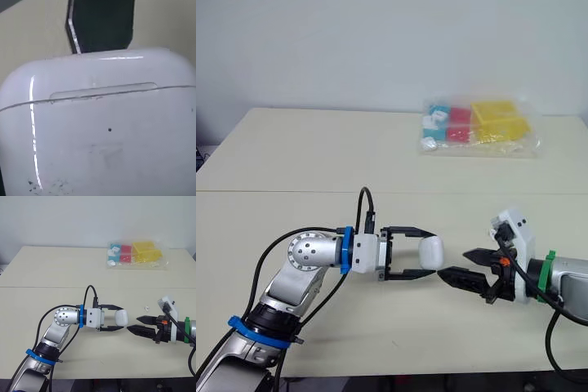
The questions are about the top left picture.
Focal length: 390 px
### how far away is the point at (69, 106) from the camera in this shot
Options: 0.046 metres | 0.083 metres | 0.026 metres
0.083 metres

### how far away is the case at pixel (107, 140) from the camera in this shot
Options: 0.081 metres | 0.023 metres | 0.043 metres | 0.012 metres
0.081 metres

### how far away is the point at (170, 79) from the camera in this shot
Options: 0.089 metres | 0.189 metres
0.089 metres

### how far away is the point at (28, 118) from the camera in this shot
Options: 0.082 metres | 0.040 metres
0.082 metres

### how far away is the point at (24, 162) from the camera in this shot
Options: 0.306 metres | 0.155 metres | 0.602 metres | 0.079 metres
0.079 metres

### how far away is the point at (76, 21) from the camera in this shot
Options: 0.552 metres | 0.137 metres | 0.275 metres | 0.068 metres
0.137 metres

